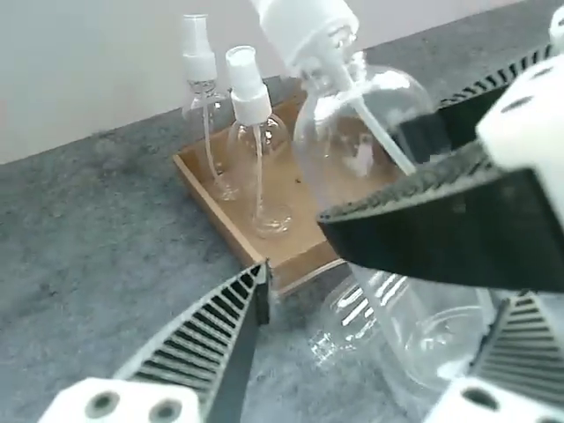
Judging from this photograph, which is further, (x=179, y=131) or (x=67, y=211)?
(x=179, y=131)

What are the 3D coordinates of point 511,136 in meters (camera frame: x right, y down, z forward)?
(0.041, -0.014, 0.072)

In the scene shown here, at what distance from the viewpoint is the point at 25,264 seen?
1.105 ft

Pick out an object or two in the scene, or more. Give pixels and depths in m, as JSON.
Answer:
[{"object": "uncapped bottle", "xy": [348, 322], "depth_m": 0.268}]

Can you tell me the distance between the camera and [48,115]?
42.5cm

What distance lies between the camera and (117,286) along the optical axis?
310mm

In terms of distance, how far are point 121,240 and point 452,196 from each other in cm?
31.6

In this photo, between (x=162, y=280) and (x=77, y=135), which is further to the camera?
(x=77, y=135)

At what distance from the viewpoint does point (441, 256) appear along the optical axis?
0.280 feet

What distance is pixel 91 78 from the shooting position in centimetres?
41.7

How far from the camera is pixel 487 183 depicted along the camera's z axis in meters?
0.07

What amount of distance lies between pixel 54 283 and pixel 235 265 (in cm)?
14.6

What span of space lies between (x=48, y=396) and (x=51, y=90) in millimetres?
300

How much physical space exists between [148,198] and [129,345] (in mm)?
147

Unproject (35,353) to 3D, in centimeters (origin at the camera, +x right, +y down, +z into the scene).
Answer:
(-17.0, 9.8, 27.5)

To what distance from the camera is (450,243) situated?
0.08 metres

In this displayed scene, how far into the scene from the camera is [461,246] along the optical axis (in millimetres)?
81

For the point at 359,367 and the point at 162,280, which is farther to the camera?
the point at 162,280
